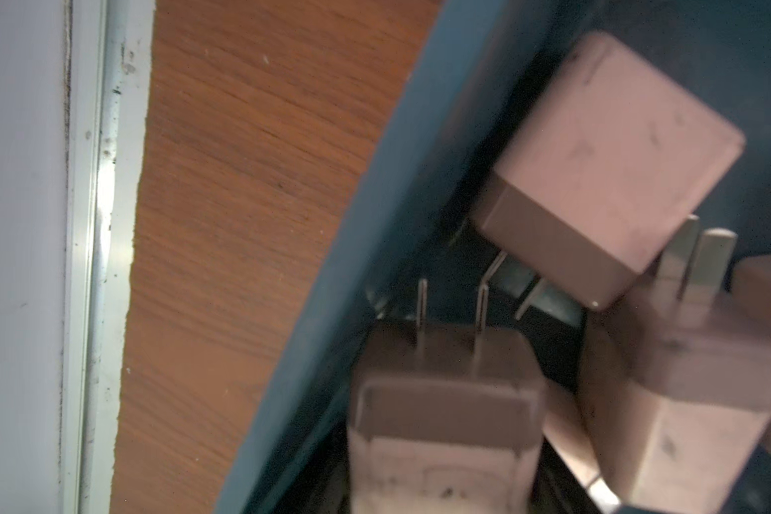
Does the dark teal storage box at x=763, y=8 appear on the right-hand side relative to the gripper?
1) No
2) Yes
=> 2
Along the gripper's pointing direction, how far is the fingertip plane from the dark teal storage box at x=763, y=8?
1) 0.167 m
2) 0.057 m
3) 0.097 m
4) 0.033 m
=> 4
